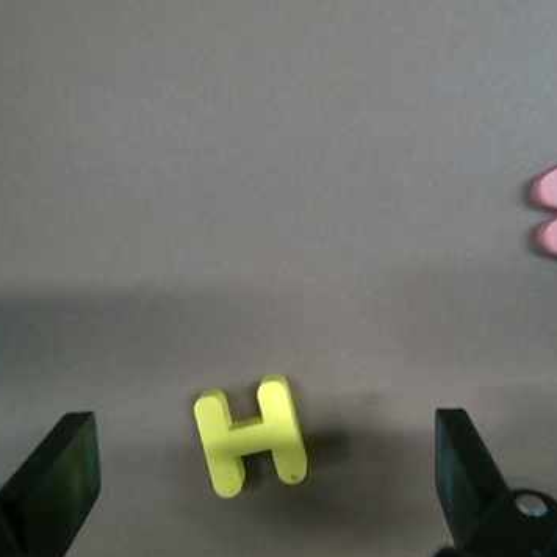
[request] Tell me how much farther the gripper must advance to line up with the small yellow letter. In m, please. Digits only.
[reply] 0.020
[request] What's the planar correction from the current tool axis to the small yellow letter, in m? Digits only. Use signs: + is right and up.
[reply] (-0.013, -0.016)
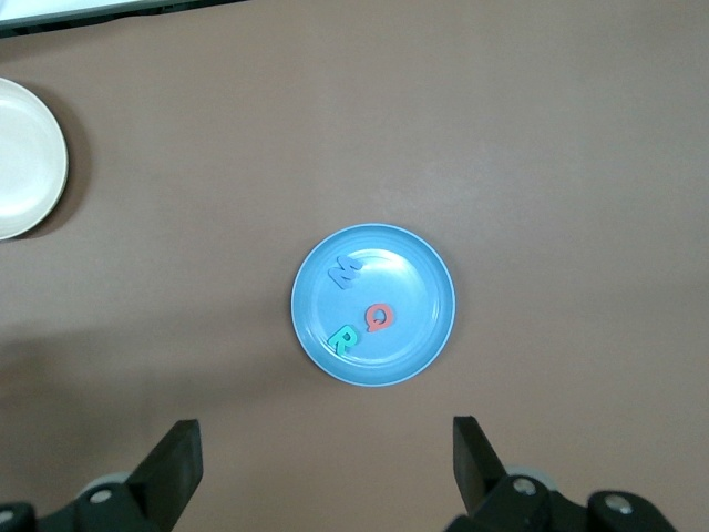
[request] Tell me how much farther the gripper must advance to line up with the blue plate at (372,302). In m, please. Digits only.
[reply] 0.371
